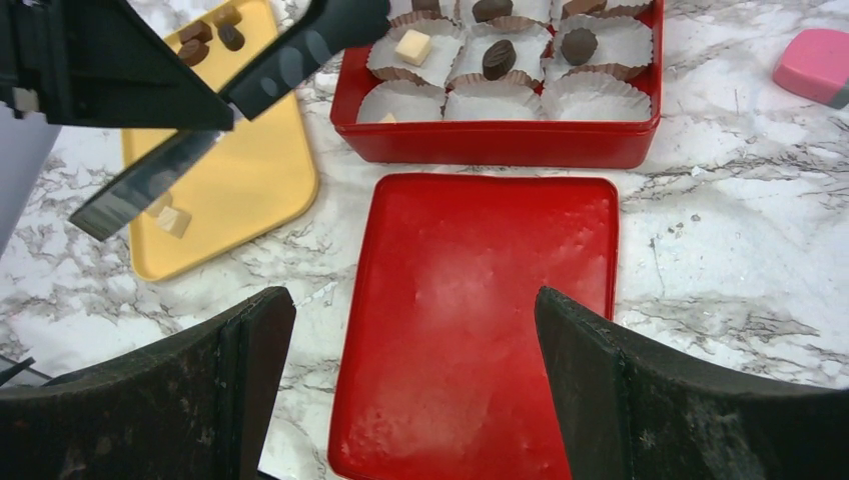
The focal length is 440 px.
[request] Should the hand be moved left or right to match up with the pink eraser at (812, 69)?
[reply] right
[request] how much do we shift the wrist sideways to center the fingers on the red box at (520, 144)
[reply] 76 mm right
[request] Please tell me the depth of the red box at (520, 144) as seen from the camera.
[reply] 328 mm
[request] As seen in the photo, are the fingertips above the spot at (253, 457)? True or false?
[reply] true
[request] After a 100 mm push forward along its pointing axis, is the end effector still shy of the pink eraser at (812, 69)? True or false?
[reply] true
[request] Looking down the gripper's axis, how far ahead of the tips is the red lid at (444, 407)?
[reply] 34 mm
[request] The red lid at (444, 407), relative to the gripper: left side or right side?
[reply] right
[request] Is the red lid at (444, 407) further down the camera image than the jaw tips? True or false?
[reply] true
